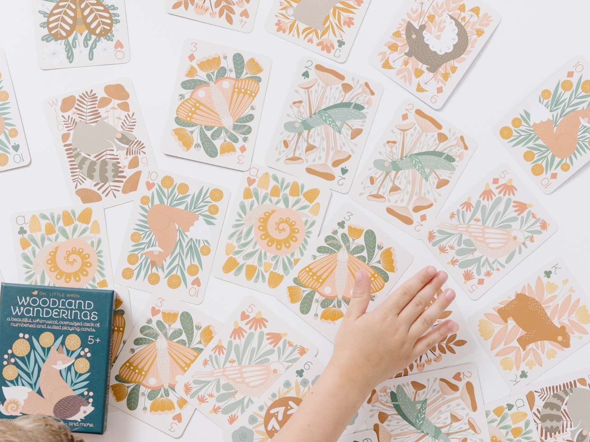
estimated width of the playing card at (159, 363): 7.2 cm
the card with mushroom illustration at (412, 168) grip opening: 8.1 cm
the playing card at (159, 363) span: 11.7 cm
